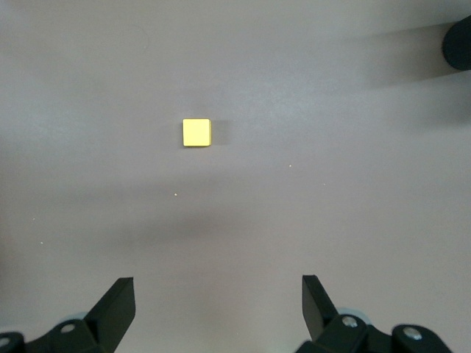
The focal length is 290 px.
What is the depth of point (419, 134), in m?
0.578
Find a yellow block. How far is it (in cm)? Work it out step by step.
Pixel: (196, 129)
Edge pixels: (183, 132), (210, 132)
Size in the image = 210 - 183 = 27 px
True size ≈ 5.2 cm
Depth = focal length * true size / size in the image = 290 * 5.2 / 27 = 55.9 cm
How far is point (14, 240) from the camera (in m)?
0.612
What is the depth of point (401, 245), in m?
0.611
